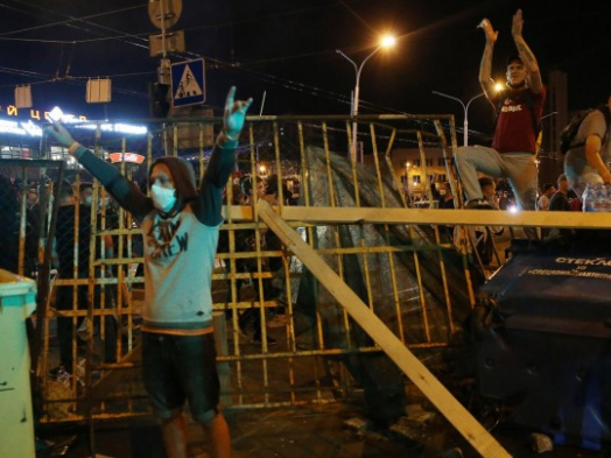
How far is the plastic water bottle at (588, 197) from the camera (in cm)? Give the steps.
Endpoints: (588, 182), (586, 212)
True size ≈ 23.3 cm
Size in the image = √((588 - 586)² + (212 - 182)²) = 30 px
Focal length ≈ 570 px
Depth = focal length × true size / size in the image = 570 × 23.3 / 30 = 442.7 cm
